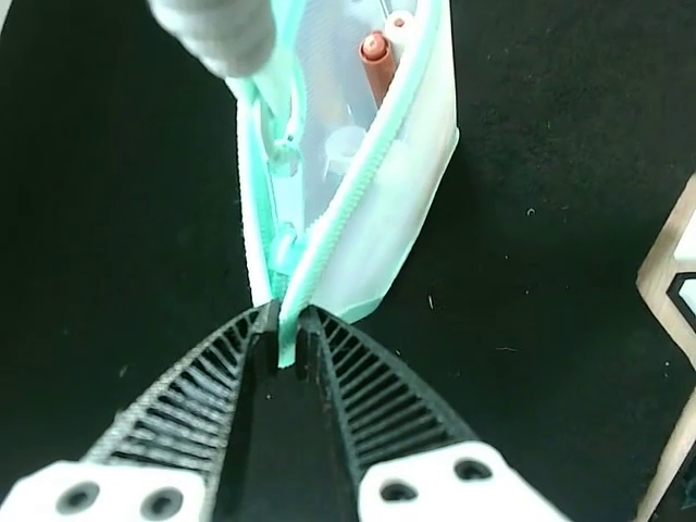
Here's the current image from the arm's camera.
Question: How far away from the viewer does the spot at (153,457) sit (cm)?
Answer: About 8.5 centimetres.

